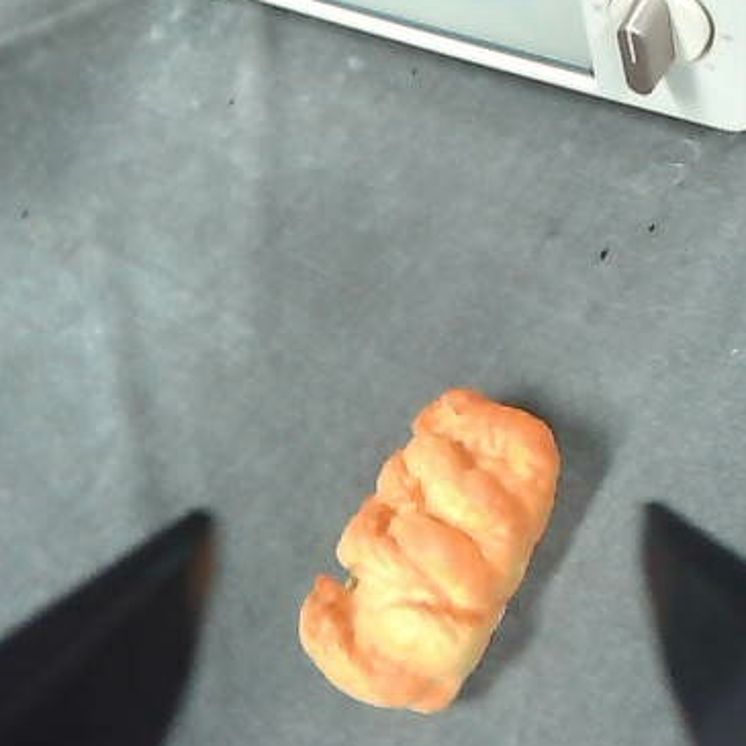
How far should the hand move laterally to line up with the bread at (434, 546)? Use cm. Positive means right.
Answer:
+0.3
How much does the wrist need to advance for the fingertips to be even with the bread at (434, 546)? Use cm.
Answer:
14.4
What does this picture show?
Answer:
It shows a golden-brown bread loaf on a grey surface, with dark gripper tips on either side and the edge of a white appliance above.
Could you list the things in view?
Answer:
Bread, a white appliance with a knob, two dark gripper fingers, a grey surface
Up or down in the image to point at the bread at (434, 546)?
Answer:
down
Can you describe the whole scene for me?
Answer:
A golden-orange piece of bread with a lumpy, braided-looking top lies on a grey surface between two dark gripper fingers. At the top right is part of a white appliance with a knob. A few small dark specks are scattered on the surface.
